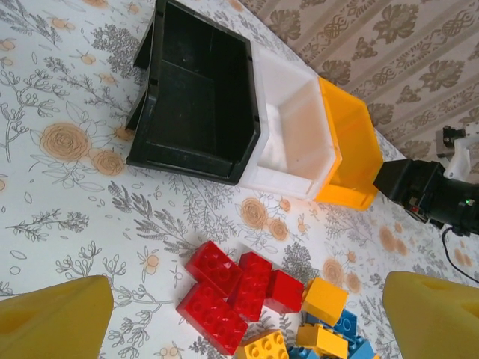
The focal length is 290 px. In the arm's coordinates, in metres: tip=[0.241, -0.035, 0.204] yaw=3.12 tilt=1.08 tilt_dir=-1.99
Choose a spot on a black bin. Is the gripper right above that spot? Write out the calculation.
Black bin: at (198, 112)
Going straight down, the gripper lands at: (108, 318)
Gap right in the image ≈ 0.062 m
Gap up in the image ≈ 0.240 m
Image right, in the arm's axes = (cos(yaw), sin(yaw)) = (cos(3.12), sin(3.12)) = (-1.000, 0.022)
Image up, in the arm's axes = (-sin(yaw), cos(yaw)) = (-0.022, -1.000)
Move = gap right * image right + gap up * image up = 0.062 * (-1.000, 0.022) + 0.240 * (-0.022, -1.000) = (-0.067, -0.239) m
New position = tip + move = (0.241, -0.035) + (-0.067, -0.239) = (0.174, -0.274) m
Distance to move = sqrt((-0.067)^2 + (-0.239)^2) = 0.248 m
Lined up (within 0.02 m)? 0.248 >= 0.02, so no
